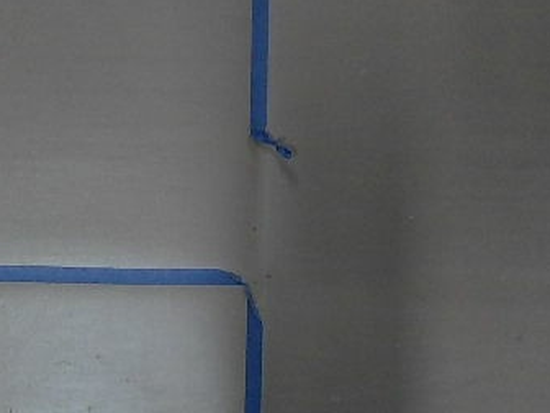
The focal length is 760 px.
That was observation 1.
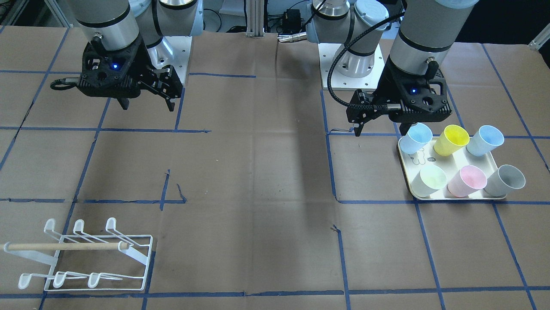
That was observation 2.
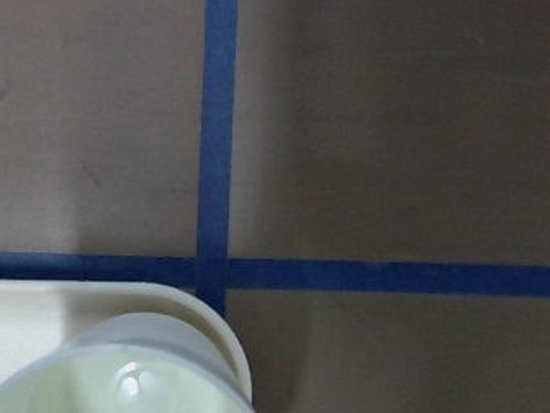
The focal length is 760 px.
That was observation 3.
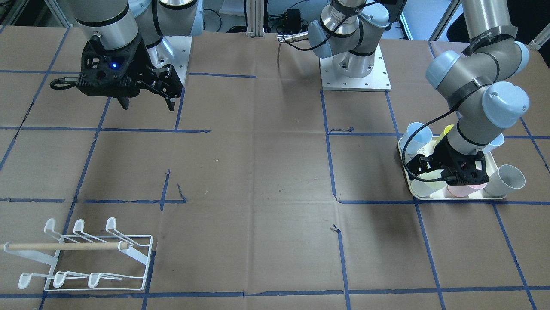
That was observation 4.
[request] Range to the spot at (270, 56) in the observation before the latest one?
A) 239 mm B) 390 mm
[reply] A)
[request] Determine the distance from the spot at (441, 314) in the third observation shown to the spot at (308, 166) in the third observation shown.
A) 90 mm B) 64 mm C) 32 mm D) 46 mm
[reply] B)
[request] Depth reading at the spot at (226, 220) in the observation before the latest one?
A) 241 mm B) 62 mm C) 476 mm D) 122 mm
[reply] A)
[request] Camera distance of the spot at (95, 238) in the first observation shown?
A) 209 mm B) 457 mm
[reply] B)
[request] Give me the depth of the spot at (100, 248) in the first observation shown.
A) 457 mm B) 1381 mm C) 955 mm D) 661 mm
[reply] A)
